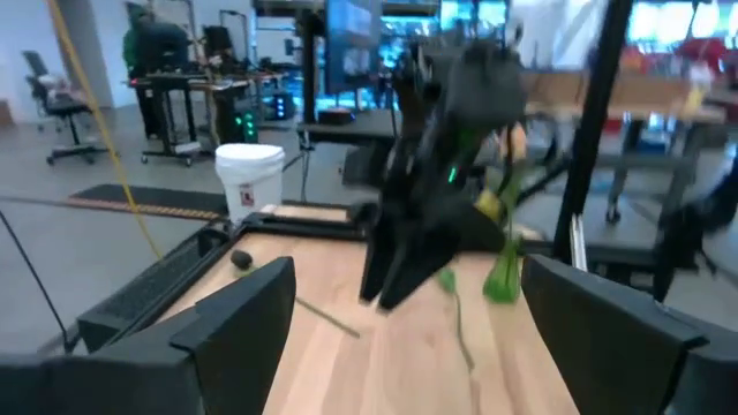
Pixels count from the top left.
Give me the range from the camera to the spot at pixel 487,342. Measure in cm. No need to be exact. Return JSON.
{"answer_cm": 58}

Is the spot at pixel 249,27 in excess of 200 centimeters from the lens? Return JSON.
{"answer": true}

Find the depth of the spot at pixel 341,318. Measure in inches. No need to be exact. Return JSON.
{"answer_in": 25}

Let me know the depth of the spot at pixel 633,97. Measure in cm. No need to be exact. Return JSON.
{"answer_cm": 241}

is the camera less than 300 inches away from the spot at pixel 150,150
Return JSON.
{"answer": true}

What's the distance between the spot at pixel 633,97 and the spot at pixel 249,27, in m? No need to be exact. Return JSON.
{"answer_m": 4.79}

